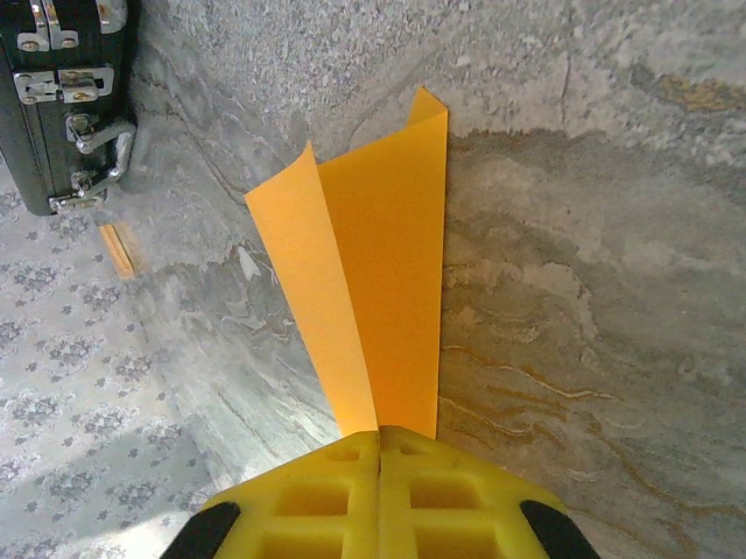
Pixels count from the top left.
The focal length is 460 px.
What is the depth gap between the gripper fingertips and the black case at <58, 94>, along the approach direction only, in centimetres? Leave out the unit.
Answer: 17.4
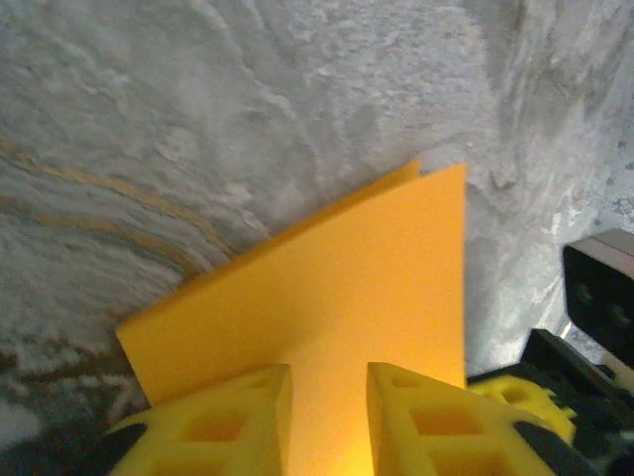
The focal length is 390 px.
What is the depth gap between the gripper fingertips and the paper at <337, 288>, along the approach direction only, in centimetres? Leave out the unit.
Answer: 1.6
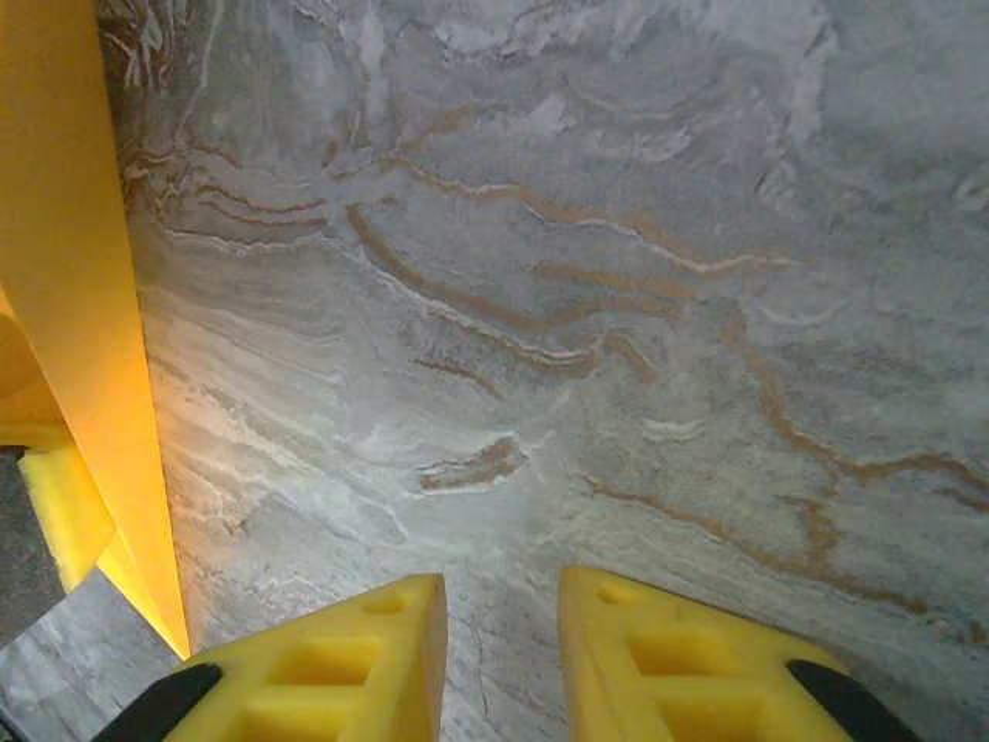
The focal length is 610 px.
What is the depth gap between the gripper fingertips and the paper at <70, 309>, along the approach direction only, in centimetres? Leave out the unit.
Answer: 6.1
